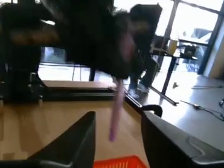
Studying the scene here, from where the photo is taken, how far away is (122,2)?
3718 millimetres

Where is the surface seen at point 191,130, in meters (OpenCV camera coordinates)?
(0.971, 0.578, 2.441)

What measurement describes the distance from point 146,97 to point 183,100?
26.92 inches

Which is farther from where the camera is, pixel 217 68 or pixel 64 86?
pixel 217 68

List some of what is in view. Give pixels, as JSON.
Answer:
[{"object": "pen", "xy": [116, 107]}]

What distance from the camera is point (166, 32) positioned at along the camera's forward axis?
4350mm

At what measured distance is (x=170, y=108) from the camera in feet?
9.762

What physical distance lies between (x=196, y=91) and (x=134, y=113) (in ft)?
12.220

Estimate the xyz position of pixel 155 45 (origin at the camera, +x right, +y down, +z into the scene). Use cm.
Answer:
(59.0, -52.3, 270.2)

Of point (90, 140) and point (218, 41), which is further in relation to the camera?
point (218, 41)

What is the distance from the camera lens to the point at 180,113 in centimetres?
285.8

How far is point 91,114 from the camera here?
96 millimetres

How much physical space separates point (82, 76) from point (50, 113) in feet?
8.089

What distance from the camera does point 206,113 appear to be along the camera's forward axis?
3070 mm

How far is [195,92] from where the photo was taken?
391.6cm

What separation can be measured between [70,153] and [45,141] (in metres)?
0.410

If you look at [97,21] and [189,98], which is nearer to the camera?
[97,21]

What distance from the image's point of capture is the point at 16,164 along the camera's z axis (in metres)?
0.034
